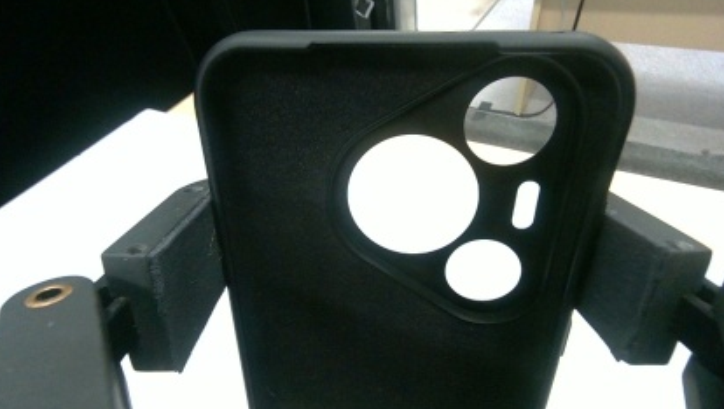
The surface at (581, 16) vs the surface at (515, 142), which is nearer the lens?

surface at (581, 16)

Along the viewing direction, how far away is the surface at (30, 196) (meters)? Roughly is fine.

0.5

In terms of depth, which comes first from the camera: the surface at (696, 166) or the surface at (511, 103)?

surface at (696, 166)

